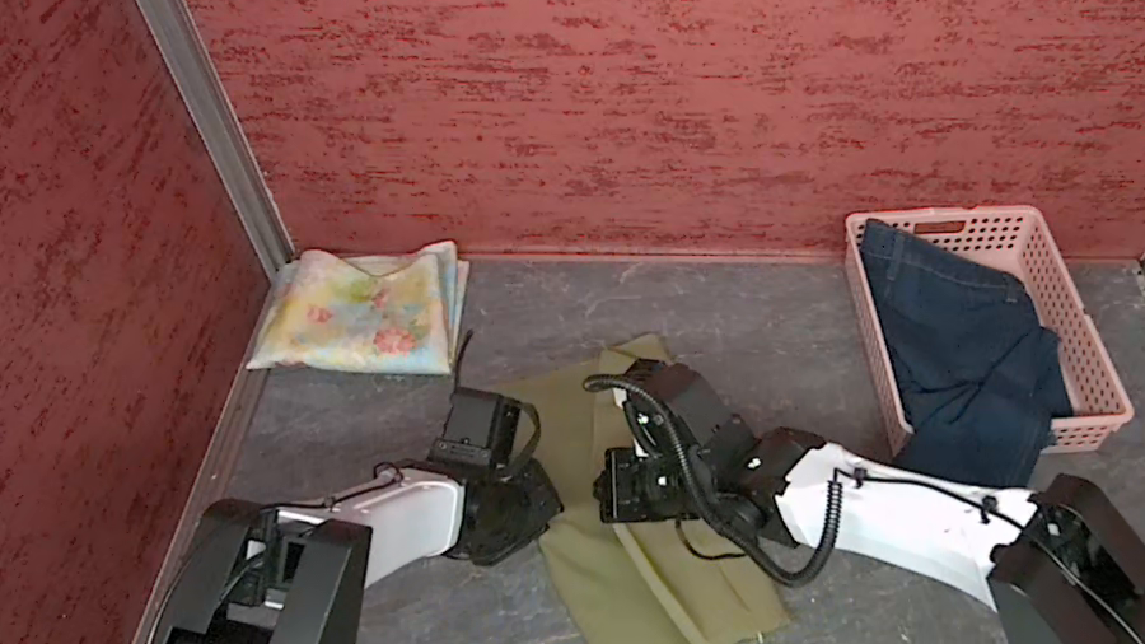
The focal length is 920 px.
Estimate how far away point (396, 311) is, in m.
1.142
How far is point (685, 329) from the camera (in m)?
1.175
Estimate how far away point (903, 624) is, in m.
0.923
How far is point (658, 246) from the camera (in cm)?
127.2
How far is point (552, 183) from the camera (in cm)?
117.4
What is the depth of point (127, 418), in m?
0.934
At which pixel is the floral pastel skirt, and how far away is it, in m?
(377, 309), 1.147 m
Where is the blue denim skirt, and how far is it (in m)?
(930, 288), 1.174 m
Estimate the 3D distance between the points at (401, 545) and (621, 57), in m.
0.625
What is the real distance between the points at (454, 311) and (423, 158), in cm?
19.3
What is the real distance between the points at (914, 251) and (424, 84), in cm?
62.7
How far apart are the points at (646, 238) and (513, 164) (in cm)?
20.9
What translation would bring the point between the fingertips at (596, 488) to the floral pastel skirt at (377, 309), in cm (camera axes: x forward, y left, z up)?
24.3, 29.5, 18.5
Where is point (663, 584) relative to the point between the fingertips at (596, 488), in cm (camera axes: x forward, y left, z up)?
-4.6, -6.7, -8.3
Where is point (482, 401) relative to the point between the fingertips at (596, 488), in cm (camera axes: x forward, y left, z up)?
-10.6, 8.8, 9.1
